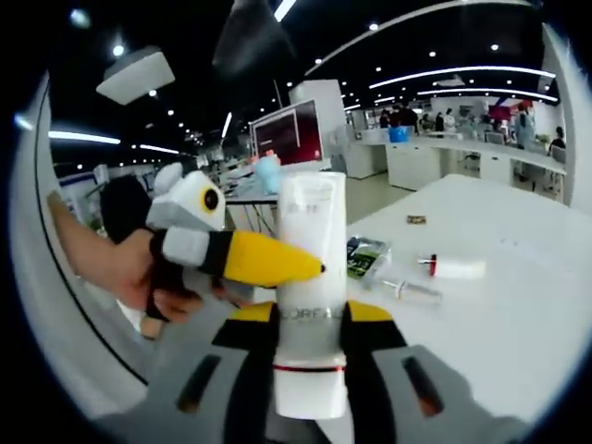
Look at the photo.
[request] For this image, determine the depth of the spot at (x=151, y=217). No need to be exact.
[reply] 14 cm
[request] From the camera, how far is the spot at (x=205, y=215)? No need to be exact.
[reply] 17 cm
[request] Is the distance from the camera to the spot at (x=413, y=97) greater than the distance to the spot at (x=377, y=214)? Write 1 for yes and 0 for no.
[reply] 1
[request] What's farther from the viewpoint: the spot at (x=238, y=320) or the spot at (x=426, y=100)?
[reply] The spot at (x=426, y=100)
